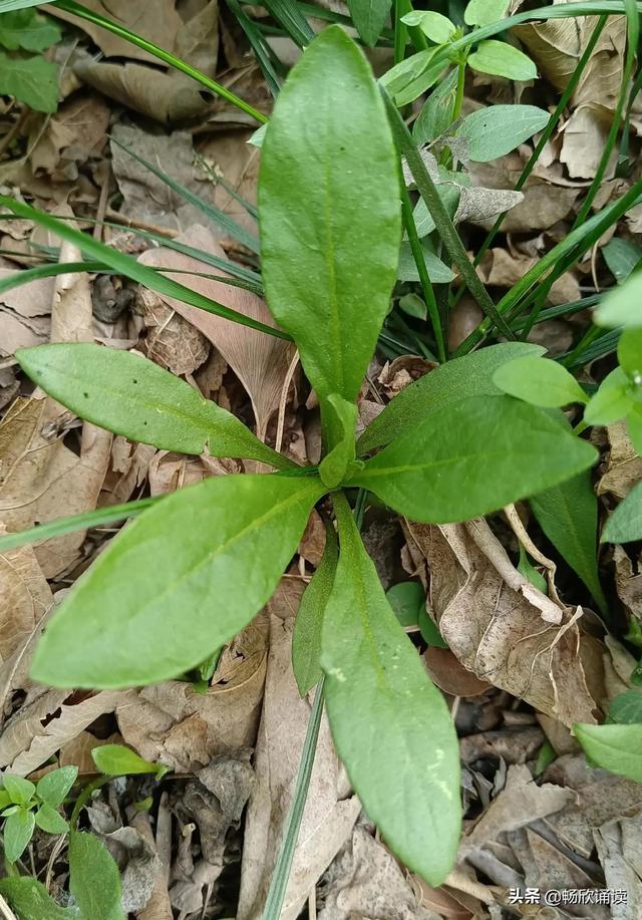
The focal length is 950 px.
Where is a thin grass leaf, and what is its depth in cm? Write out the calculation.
Position in the image: (442, 217)
Endpoints: (380, 88), (507, 337)
Span in the image = sqrt((507 - 380)^2 + (337 - 88)^2) = 280 px
Real span: about 6.9 cm
Distance from the camera = focal length * real span / span in the image = 950 * 6.9 / 280 = 23.4 cm
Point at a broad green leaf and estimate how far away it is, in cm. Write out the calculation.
Position in the image: (331, 213)
Endpoints: (331, 26), (331, 444)
Span in the image = 444 - 26 = 418 px
Real span: about 9.6 cm
Distance from the camera = focal length * real span / span in the image = 950 * 9.6 / 418 = 21.8 cm
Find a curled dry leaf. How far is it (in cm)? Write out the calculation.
Position in the image: (228, 335)
Endpoints: (178, 237), (278, 403)
Span in the image = sqrt((278 - 178)^2 + (403 - 237)^2) = 194 px
Real span: about 5.8 cm
Distance from the camera = focal length * real span / span in the image = 950 * 5.8 / 194 = 28.4 cm
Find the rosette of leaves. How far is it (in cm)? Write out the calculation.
Position in the image: (270, 514)
Endpoints: (324, 32), (390, 845)
Span in the image = sqrt((390 - 324)^2 + (845 - 32)^2) = 816 px
Real span: about 18.2 cm
Distance from the camera = focal length * real span / span in the image = 950 * 18.2 / 816 = 21.2 cm
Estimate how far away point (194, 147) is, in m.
0.33
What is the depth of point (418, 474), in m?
0.22
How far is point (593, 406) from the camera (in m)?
0.20
